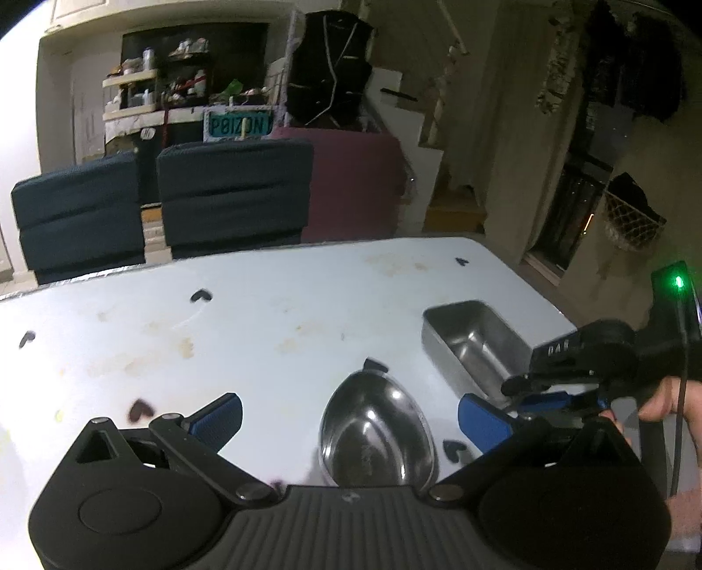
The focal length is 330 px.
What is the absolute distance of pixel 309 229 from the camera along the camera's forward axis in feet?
5.861

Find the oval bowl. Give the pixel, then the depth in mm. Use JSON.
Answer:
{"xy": [377, 434], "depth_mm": 245}

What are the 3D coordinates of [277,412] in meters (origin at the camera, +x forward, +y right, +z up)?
(0.269, -0.064, -0.080)

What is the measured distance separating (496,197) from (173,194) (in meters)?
2.548

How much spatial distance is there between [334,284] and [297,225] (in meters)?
0.479

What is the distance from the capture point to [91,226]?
0.576m

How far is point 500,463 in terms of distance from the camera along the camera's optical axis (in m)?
0.068

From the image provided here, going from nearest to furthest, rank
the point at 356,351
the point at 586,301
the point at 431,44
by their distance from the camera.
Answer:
the point at 356,351, the point at 431,44, the point at 586,301

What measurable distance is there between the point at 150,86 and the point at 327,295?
5.994 ft

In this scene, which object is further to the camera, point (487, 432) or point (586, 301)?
point (586, 301)

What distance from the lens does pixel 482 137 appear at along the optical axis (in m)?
2.257

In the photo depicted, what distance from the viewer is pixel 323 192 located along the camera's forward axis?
5.506 ft

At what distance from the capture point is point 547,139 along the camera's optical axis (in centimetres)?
182.2

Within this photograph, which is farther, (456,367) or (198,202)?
(198,202)

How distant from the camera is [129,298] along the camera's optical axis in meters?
0.340

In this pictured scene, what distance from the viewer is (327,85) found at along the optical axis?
1.420m

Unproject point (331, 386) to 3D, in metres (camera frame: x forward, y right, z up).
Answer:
(0.300, -0.019, -0.062)

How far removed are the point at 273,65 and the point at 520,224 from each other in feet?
6.925
